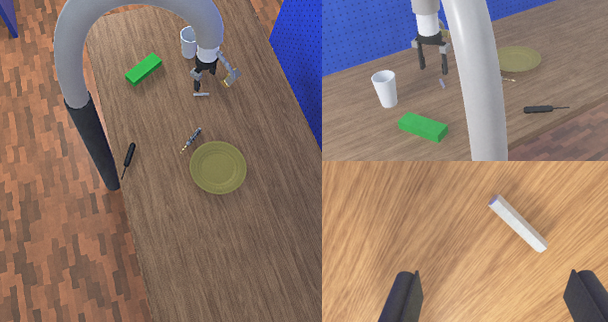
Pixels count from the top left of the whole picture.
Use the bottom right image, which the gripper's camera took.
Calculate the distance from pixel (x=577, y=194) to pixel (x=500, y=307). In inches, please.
The real-world distance between pixel (x=577, y=194) and pixel (x=500, y=307) is approximately 4.4 in.

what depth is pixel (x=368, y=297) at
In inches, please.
Relative to the camera, pixel (x=368, y=297) sits at a depth of 7.5 in.

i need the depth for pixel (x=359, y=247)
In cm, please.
Pixel (x=359, y=247) sits 16.2 cm from the camera.

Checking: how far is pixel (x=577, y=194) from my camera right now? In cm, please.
The distance between the lens and pixel (x=577, y=194) is 13.1 cm.

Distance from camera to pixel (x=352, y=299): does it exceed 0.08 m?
Yes

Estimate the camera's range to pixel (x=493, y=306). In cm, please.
Along the camera's viewing axis, pixel (x=493, y=306) is 18.9 cm out.

